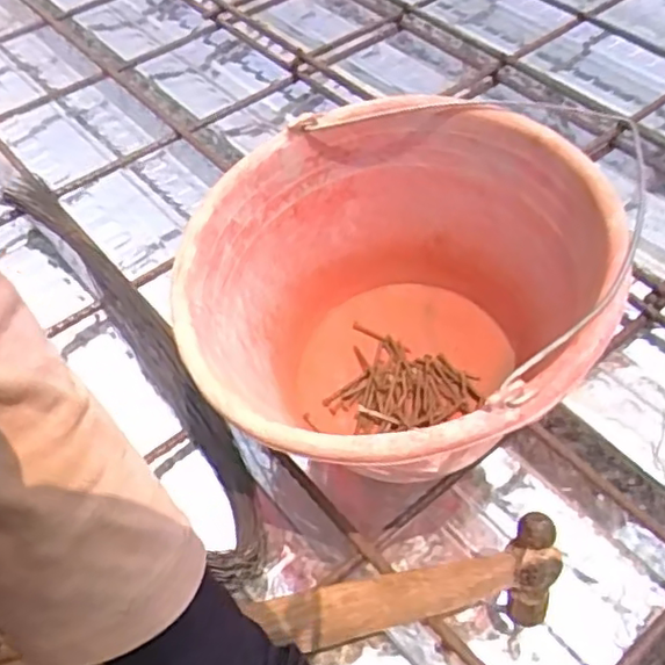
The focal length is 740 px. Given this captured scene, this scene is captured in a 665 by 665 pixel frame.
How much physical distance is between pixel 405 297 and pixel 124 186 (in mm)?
402

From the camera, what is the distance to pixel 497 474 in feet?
1.919

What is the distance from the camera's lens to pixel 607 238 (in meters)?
0.415

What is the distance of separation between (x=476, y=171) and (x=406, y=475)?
204 millimetres

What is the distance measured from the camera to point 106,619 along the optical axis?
292mm

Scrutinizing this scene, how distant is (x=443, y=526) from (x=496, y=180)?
0.812 ft

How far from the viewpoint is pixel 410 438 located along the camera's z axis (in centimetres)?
34.9

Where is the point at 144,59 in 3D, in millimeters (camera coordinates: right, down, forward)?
(-225, -326, 882)

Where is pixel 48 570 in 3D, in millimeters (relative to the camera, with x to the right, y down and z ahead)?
(-110, 92, 281)

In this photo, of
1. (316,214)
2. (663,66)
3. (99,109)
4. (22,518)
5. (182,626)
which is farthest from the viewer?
(99,109)

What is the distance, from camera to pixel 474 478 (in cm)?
55.7

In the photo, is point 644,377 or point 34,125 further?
point 34,125

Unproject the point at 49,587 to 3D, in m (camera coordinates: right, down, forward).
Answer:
(-0.110, 0.099, 0.283)

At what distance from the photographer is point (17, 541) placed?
0.908 feet

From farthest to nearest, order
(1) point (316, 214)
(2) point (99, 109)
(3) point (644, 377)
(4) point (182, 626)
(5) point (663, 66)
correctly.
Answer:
(2) point (99, 109) → (5) point (663, 66) → (3) point (644, 377) → (1) point (316, 214) → (4) point (182, 626)

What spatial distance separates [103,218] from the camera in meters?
0.780

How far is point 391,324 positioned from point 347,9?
62.7 cm

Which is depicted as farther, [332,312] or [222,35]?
[222,35]

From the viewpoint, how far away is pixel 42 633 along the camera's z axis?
293 mm

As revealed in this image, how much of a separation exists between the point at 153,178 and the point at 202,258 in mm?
437

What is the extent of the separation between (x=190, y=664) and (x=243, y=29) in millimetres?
772

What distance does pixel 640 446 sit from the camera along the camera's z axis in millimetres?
511

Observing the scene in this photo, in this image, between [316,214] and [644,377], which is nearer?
[316,214]
